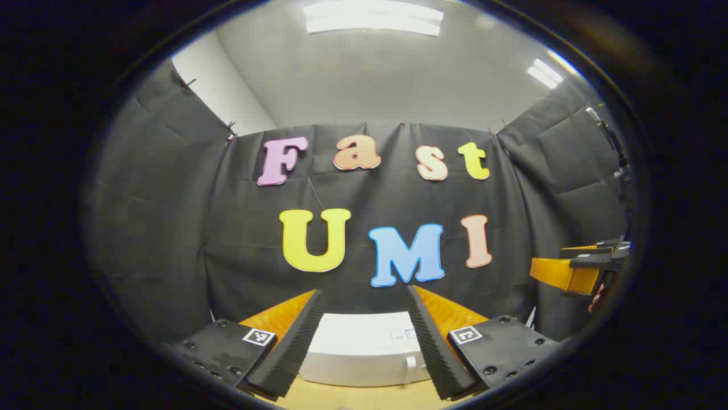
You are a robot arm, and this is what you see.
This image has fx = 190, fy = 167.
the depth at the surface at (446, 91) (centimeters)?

167.4 cm or so.

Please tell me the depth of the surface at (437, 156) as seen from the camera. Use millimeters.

Close to 979 mm.

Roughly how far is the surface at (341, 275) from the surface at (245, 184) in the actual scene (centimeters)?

Approximately 75.7 cm.

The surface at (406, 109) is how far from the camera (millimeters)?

About 2120 mm.

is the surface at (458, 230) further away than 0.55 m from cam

yes

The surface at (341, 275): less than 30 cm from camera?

no

